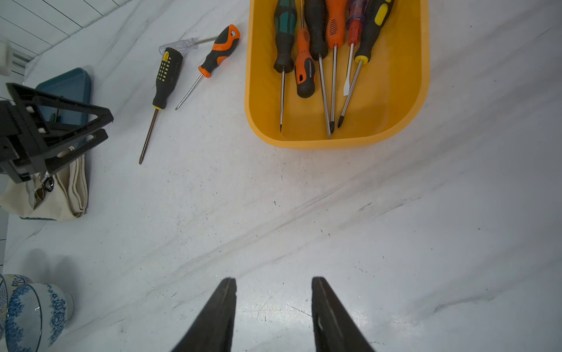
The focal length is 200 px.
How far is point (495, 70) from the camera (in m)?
0.194
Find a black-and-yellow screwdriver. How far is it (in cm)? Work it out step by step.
Pixel: (172, 59)
Edges: (143, 160), (175, 50)
Span in pixels = √((175 − 143)² + (160 − 50)²) = 115 px
Physical span ≈ 18.4 cm
Depth = focal length × physical span ÷ span in pixels = 200 × 18.4 ÷ 115 = 32.0 cm
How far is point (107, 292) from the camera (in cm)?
34.3
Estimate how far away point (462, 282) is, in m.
0.183
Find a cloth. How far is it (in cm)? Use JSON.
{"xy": [63, 204], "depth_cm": 37.9}
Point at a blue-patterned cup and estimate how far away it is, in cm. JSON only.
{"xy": [42, 303], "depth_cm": 32.6}
